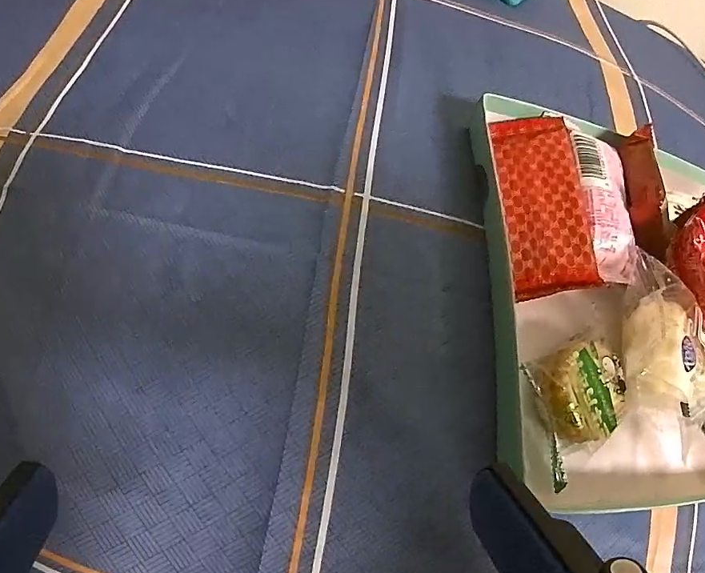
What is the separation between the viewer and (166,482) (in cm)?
18.3

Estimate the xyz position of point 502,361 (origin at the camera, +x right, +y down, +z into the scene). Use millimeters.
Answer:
(73, 34, 227)

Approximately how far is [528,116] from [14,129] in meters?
0.316

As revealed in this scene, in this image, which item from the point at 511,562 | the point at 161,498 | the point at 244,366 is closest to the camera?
the point at 511,562

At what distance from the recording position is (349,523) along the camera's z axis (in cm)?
19.2

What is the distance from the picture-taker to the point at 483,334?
0.791ft

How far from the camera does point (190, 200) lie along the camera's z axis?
239 mm

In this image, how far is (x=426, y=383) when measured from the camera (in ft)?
0.736

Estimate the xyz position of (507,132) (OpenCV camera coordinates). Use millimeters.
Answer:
(97, -93, 280)

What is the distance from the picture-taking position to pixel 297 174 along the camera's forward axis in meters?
0.258

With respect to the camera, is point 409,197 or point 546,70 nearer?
point 409,197

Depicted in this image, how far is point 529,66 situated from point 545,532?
358mm

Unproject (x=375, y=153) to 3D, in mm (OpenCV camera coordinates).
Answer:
(15, -75, 274)

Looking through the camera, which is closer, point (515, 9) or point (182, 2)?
point (182, 2)

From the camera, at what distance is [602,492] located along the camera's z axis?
21.9cm

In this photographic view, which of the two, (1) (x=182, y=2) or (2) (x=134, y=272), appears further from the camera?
(1) (x=182, y=2)

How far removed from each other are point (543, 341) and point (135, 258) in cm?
20.9

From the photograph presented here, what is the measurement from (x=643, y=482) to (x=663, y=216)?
0.147m

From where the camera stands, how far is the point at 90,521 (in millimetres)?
168

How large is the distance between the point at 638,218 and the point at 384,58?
0.191m

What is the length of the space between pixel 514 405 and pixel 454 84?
0.710 feet

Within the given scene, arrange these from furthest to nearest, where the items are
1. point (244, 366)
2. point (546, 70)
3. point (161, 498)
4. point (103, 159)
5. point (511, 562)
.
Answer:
point (546, 70), point (103, 159), point (244, 366), point (161, 498), point (511, 562)

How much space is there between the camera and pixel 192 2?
12.18 inches
